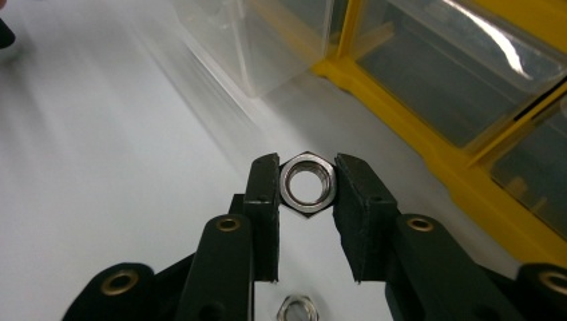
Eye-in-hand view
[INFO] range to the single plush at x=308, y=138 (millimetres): Not in this picture
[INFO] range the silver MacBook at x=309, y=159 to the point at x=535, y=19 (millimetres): Not in the image
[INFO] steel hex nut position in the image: x=306, y=182
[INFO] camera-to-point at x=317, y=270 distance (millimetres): 177
